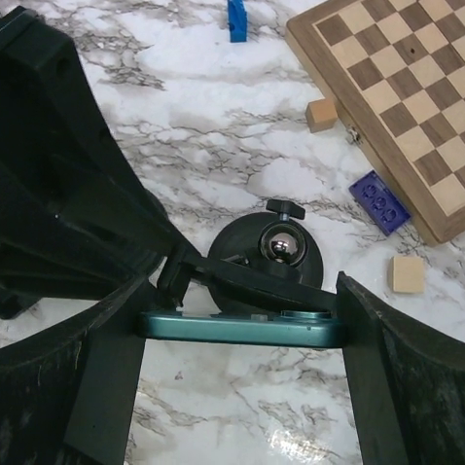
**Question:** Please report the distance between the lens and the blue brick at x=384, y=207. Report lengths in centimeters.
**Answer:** approx. 39.6 centimeters

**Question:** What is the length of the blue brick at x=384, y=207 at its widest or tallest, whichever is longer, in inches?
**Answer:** approx. 2.4 inches

